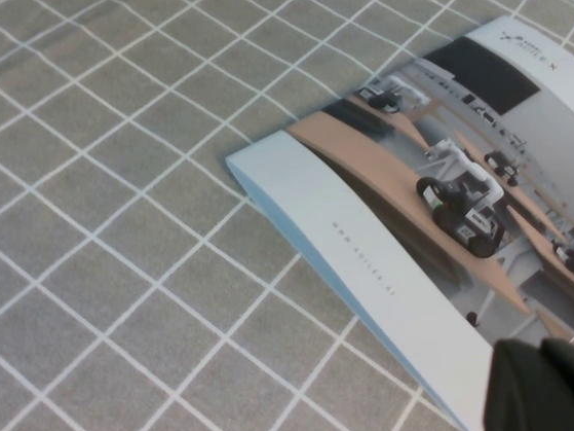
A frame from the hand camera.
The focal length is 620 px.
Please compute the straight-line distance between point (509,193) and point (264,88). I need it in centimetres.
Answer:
My estimate is 18.0 centimetres.
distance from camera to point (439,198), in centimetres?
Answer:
38.8 centimetres, roughly.
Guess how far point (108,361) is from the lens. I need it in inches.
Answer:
I'd estimate 12.3 inches.
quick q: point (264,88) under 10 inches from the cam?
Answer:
No.
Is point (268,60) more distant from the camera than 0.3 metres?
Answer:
Yes.
